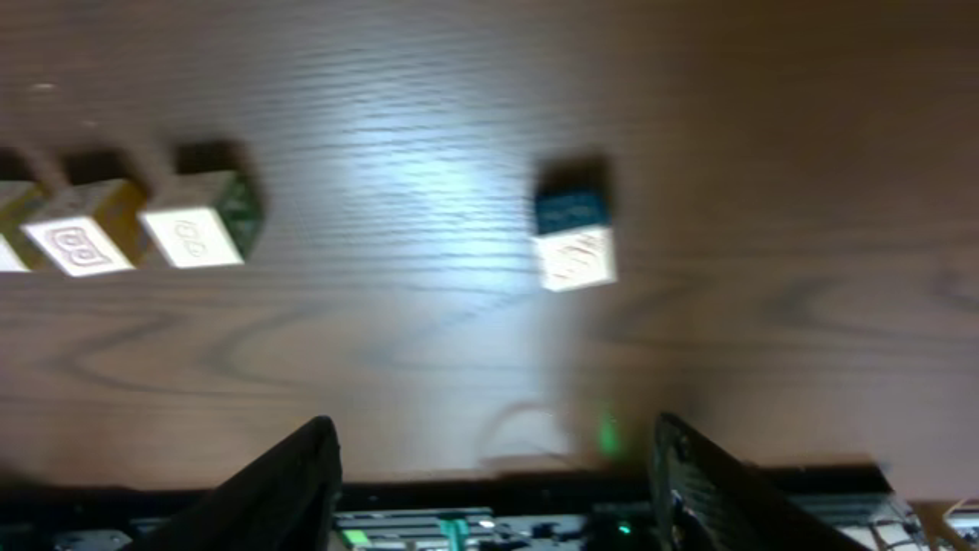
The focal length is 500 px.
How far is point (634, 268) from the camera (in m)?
0.25
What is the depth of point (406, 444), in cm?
36.1
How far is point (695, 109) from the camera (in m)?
0.20
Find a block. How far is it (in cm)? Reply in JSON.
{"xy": [202, 216], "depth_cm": 19.4}
